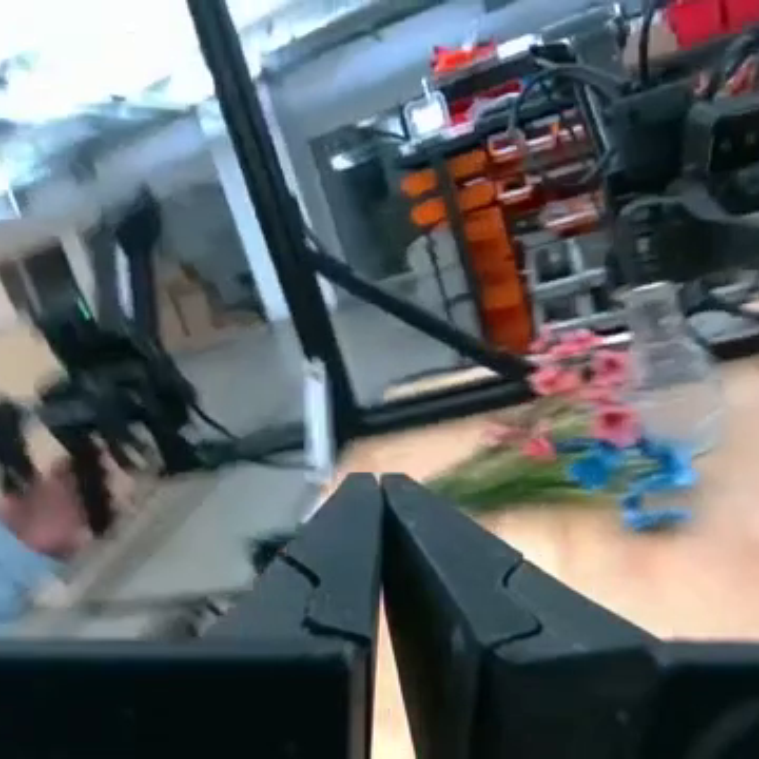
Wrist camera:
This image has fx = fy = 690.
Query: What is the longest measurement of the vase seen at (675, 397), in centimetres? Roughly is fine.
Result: 13 centimetres
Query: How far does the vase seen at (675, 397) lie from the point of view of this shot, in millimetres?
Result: 511 millimetres
